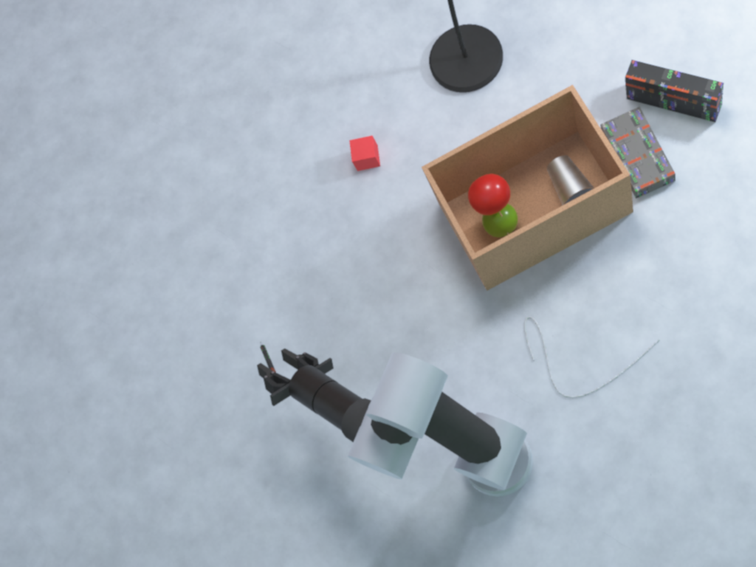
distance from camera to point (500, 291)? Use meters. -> 2.25 m
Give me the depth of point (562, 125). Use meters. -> 2.26 m
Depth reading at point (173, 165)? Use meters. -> 2.49 m
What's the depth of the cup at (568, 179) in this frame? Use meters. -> 2.22 m
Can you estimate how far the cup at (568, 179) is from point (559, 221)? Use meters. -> 0.13 m
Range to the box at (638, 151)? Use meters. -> 2.24 m
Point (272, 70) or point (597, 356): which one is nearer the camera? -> point (597, 356)
